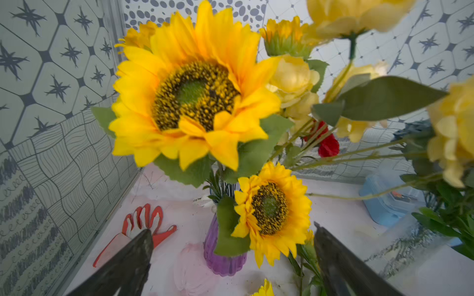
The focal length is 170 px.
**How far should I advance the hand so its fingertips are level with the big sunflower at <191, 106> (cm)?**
2.4 cm.

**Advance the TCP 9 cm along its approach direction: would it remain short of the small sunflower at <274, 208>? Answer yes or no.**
No.

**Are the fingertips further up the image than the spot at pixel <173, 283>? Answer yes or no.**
Yes.

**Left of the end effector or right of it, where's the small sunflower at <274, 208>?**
Right.

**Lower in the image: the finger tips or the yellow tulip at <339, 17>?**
The finger tips.

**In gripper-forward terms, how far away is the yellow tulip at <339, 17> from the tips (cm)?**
5.3 cm.

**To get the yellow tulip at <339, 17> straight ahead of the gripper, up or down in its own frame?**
Up.

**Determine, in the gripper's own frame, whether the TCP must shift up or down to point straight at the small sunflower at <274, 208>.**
Down.

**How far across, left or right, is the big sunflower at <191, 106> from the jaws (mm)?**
Left 22 mm.

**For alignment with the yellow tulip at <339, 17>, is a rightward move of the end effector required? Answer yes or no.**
Yes.

